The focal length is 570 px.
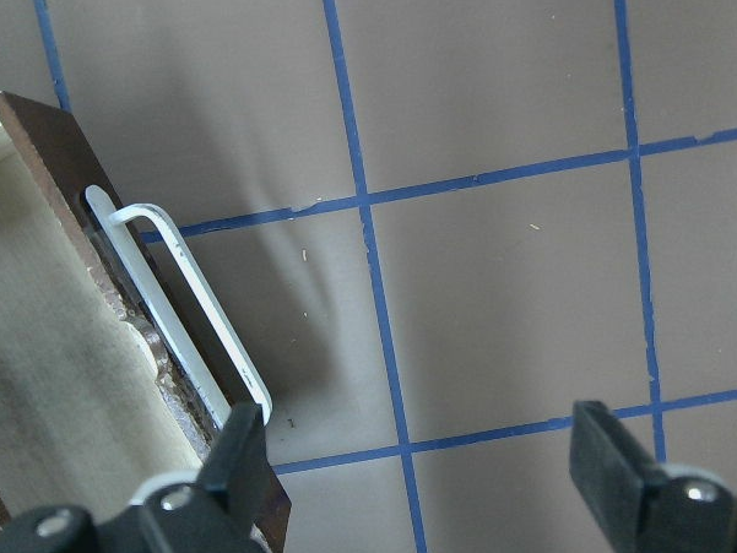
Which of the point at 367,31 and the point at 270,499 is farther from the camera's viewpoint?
the point at 367,31

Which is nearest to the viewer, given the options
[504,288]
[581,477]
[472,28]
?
[581,477]

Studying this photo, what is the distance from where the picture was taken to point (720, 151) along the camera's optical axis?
1.608 ft

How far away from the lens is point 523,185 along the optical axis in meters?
0.497

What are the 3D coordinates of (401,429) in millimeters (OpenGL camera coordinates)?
(31, -143, -535)

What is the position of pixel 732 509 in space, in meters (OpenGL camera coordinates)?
(0.062, -0.039, -0.096)

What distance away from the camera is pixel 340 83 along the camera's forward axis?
486 mm

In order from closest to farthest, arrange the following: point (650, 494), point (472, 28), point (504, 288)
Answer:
point (650, 494) < point (472, 28) < point (504, 288)

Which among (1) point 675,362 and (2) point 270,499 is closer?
(2) point 270,499

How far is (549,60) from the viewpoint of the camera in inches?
18.90

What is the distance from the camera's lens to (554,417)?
1.744 feet

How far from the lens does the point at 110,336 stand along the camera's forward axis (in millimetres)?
395

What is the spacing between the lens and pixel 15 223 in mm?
384

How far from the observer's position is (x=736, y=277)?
50.8 cm

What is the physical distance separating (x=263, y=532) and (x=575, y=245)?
1.129ft

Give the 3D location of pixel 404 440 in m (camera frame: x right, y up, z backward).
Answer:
(0.033, -0.154, -0.537)

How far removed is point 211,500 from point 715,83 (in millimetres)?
536

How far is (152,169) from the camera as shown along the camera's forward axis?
0.499 meters

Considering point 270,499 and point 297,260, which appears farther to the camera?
point 297,260

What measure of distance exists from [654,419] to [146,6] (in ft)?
1.895

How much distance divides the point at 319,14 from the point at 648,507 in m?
0.461

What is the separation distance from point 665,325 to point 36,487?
528 millimetres

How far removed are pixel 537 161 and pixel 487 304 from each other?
0.435 ft
